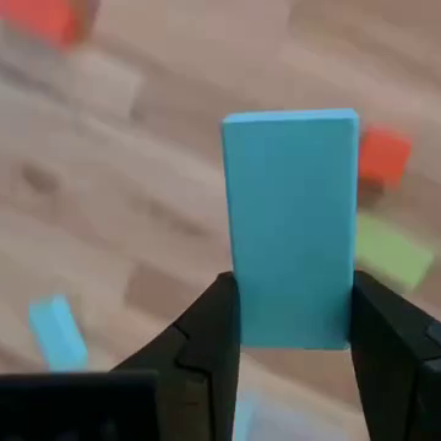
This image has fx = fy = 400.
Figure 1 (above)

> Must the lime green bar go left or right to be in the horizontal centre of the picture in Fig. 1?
left
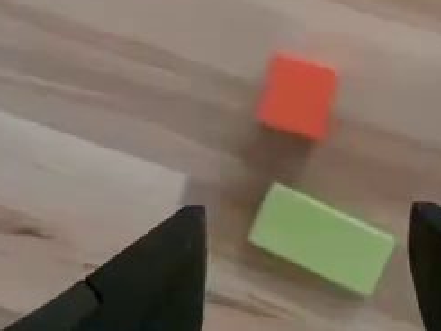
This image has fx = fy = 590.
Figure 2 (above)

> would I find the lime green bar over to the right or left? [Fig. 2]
right
